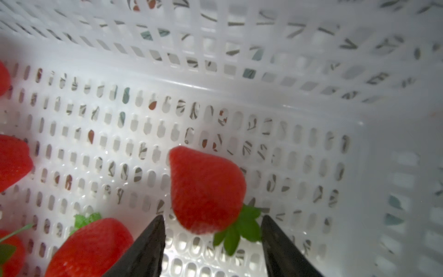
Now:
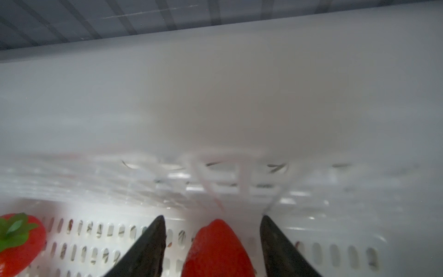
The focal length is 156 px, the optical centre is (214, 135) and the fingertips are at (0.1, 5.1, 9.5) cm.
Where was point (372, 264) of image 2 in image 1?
[342, 148]
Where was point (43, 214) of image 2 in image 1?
[5, 57]
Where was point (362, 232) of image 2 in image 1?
[343, 117]
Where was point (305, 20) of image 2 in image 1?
out of view
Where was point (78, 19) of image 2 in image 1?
out of view
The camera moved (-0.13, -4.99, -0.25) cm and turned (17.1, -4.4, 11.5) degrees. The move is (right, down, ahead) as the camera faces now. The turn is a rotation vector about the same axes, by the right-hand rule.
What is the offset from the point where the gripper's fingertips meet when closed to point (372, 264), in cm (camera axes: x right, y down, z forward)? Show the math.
Match in image 1: (342, 148)
Lens distortion: small
With the camera's turn undone = (342, 148) rotated by (-17.1, 4.4, -11.5) degrees = (375, 169)
Disparity in y = 169 - 264 = -95 px
Pixels from centre = 169 - 135 = 34 px
Depth = (focal length * move down - pixels from centre * move ahead) / disparity = (156 * (-4.99) - 34 * (-0.25)) / (-95) = (-778.44 - (-8.5)) / (-95) = -769.94 / (-95) = 8.1 cm
Right of the camera ≈ 8.3 cm
Down from the camera ≈ 6.3 cm
From the fingertips = (right, down, depth) - fingertips = (8.3, 6.3, 8.1) - (0.1, 5.1, 9.5) = (8.2, 1.2, -1.4) cm
Between the fingers? no
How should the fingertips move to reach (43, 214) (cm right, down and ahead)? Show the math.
Match in image 1: (5, 57)
Lens distortion: small, but non-square pixels can throw off triangulation
Depth ≈ 13.5 cm
Right of the camera ≈ -14.9 cm
Down from the camera ≈ 6.4 cm
From the fingertips = (right, down, depth) - fingertips = (-14.9, 6.4, 13.5) - (0.1, 5.1, 9.5) = (-15.0, 1.3, 4.0) cm
Between the fingers? no
